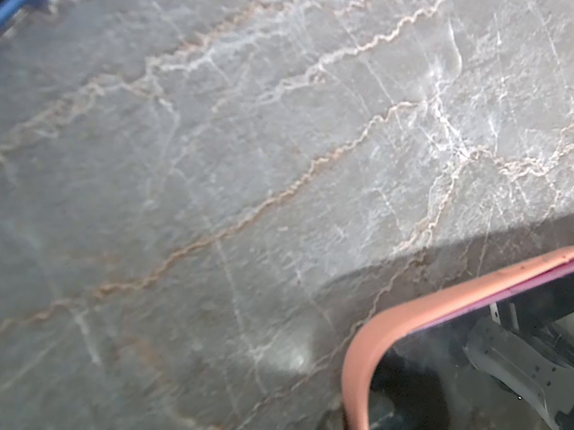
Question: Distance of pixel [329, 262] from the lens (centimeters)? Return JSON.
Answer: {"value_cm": 10.0}

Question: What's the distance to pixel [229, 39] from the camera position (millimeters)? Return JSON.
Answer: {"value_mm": 91}

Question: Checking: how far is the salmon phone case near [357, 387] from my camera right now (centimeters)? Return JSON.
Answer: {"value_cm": 9.2}

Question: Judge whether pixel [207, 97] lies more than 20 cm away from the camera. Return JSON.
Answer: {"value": false}

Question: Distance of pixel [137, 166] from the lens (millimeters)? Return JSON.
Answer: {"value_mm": 88}

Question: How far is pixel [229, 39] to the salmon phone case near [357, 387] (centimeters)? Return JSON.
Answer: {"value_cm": 7.5}

